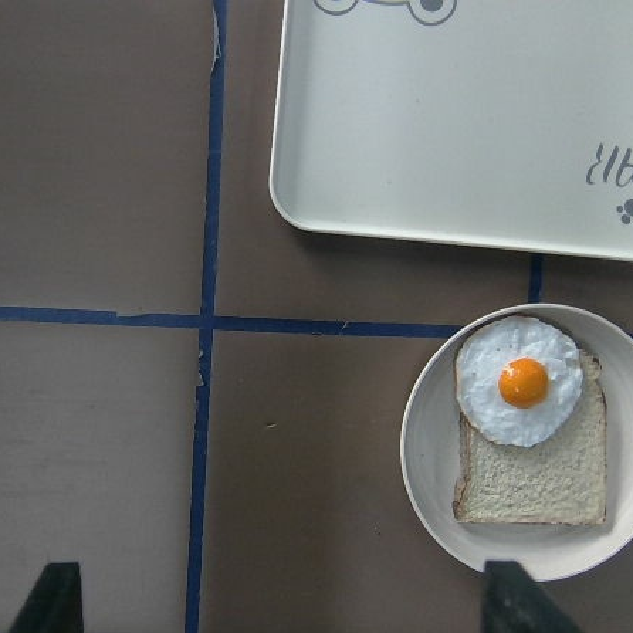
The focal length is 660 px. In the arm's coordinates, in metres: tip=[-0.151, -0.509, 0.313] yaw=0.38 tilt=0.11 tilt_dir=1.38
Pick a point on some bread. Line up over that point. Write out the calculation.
Bread: at (551, 481)
Spot straight below the gripper: (219, 415)
Error right in the image ≈ 0.236 m
Error up in the image ≈ -0.051 m
Image right, in the arm's axes = (cos(yaw), sin(yaw)) = (cos(0.38), sin(0.38)) = (0.929, 0.371)
Image up, in the arm's axes = (-sin(yaw), cos(yaw)) = (-0.371, 0.929)
Move = error right × image right + error up × image up = 0.236 × (0.929, 0.371) + (-0.051) × (-0.371, 0.929) = (0.238, 0.040) m
New position = tip + move = (-0.151, -0.509) + (0.238, 0.040) = (0.087, -0.469) m
Distance to move = √(0.238² + 0.040²) = 0.241 m
Lined up to begin with (within 0.02 m)? 0.241 ≥ 0.02, so no
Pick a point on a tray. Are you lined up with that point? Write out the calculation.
Tray: at (494, 124)
Spot straight below the gripper: (219, 415)
Error right in the image ≈ 0.201 m
Error up in the image ≈ 0.206 m
Image right, in the arm's axes = (cos(yaw), sin(yaw)) = (cos(0.38), sin(0.38)) = (0.929, 0.371)
Image up, in the arm's axes = (-sin(yaw), cos(yaw)) = (-0.371, 0.929)
Move = error right × image right + error up × image up = 0.201 × (0.929, 0.371) + 0.206 × (-0.371, 0.929) = (0.110, 0.266) m
New position = tip + move = (-0.151, -0.509) + (0.110, 0.266) = (-0.041, -0.243) m
Distance to move = √(0.110² + 0.266²) = 0.288 m
Lined up (within 0.02 m)? 0.288 ≥ 0.02, so no
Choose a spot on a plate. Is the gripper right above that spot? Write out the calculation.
Plate: at (554, 552)
Spot straight below the gripper: (219, 415)
Error right in the image ≈ 0.242 m
Error up in the image ≈ -0.105 m
Image right, in the arm's axes = (cos(yaw), sin(yaw)) = (cos(0.38), sin(0.38)) = (0.929, 0.371)
Image up, in the arm's axes = (-sin(yaw), cos(yaw)) = (-0.371, 0.929)
Move = error right × image right + error up × image up = 0.242 × (0.929, 0.371) + (-0.105) × (-0.371, 0.929) = (0.264, -0.008) m
New position = tip + move = (-0.151, -0.509) + (0.264, -0.008) = (0.113, -0.517) m
Distance to move = √(0.264² + (-0.008)²) = 0.264 m
Lined up (within 0.02 m)? 0.264 ≥ 0.02, so no
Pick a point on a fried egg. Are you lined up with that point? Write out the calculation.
Fried egg: at (520, 375)
Spot straight below the gripper: (219, 415)
Error right in the image ≈ 0.204 m
Error up in the image ≈ 0.027 m
Image right, in the arm's axes = (cos(yaw), sin(yaw)) = (cos(0.38), sin(0.38)) = (0.929, 0.371)
Image up, in the arm's axes = (-sin(yaw), cos(yaw)) = (-0.371, 0.929)
Move = error right × image right + error up × image up = 0.204 × (0.929, 0.371) + 0.027 × (-0.371, 0.929) = (0.179, 0.101) m
New position = tip + move = (-0.151, -0.509) + (0.179, 0.101) = (0.028, -0.408) m
Distance to move = √(0.179² + 0.101²) = 0.206 m
Lined up (within 0.02 m)? 0.206 ≥ 0.02, so no
